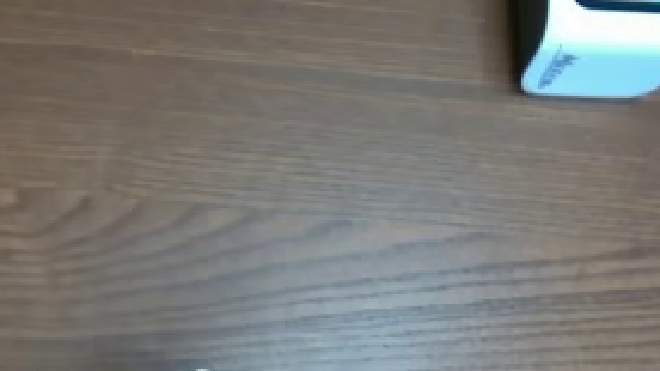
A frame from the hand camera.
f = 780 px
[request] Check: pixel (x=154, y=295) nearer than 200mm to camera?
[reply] No.
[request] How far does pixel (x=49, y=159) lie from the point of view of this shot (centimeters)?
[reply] 43.3cm, roughly.
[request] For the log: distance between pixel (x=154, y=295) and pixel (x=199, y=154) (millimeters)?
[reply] Roughly 86mm.
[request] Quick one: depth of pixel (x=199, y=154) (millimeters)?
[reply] 447mm, roughly.
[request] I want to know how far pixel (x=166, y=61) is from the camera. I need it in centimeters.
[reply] 46.2cm or so.
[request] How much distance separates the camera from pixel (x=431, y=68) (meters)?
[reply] Pixel (x=431, y=68) sits about 0.486m away.
